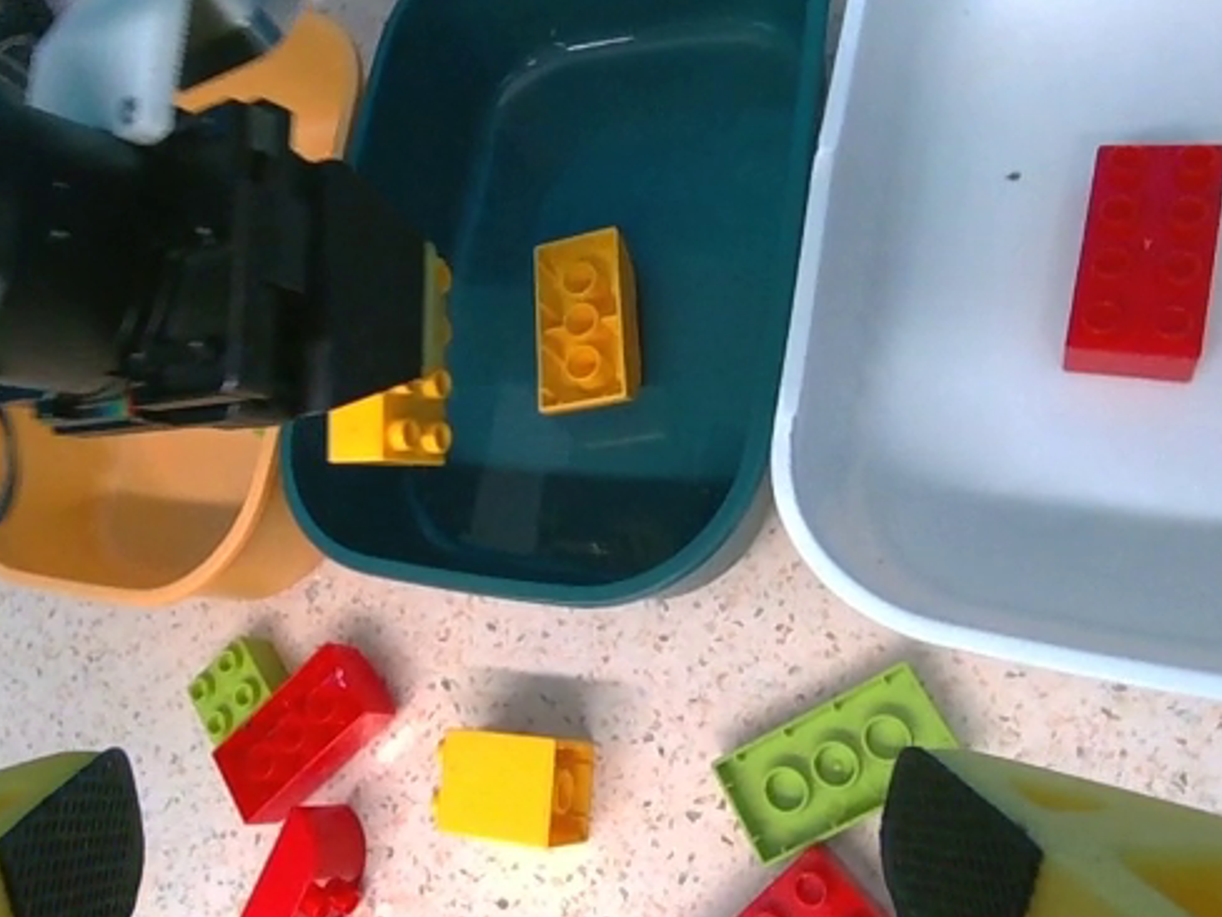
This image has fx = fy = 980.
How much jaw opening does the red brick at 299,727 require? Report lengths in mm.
Approximately 36 mm

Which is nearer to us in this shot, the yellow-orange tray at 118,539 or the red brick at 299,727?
The red brick

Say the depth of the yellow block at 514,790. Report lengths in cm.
Approximately 29.4 cm

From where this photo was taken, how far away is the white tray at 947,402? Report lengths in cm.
Approximately 29.9 cm

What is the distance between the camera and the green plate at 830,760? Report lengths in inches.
Approximately 10.9 in

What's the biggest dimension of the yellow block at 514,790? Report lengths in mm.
Approximately 49 mm

